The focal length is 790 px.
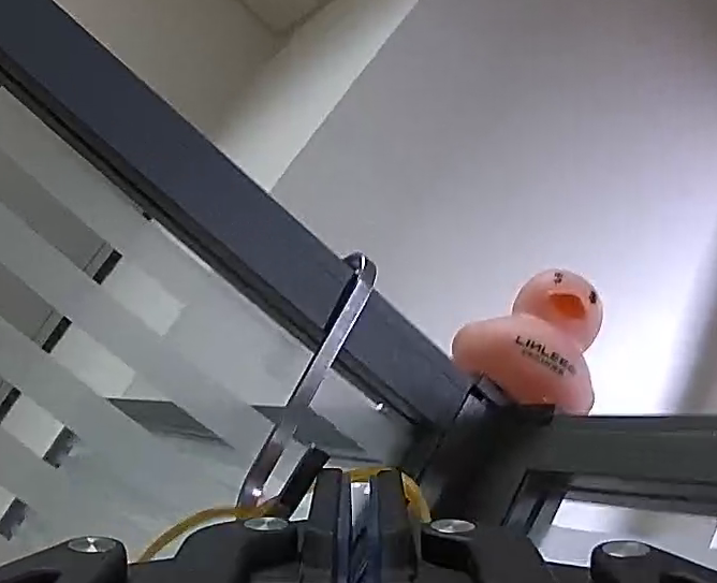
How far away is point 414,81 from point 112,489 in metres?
1.126

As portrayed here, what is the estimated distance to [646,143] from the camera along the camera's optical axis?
151.6cm

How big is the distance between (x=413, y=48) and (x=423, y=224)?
0.945 feet

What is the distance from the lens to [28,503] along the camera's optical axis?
0.188 m

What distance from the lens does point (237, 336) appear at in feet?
0.721

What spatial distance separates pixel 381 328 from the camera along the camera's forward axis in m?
0.239

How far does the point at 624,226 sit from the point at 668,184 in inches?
6.83

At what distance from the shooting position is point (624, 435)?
210 mm

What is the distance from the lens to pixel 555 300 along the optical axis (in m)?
0.252

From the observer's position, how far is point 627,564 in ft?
0.285

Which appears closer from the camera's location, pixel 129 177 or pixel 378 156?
pixel 129 177

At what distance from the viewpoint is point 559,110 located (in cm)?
140.1

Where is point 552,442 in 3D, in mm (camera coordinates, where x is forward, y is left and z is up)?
(228, -56, -44)

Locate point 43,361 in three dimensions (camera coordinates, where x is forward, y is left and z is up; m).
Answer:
(0.193, 0.079, -0.017)

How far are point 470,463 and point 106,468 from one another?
0.109 meters

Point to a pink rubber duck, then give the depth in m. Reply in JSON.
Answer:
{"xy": [537, 341], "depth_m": 0.242}

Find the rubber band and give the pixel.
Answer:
[193,524]

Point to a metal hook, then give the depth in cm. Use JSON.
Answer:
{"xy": [324, 364], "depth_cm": 22.7}

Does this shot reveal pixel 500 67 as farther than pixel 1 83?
Yes
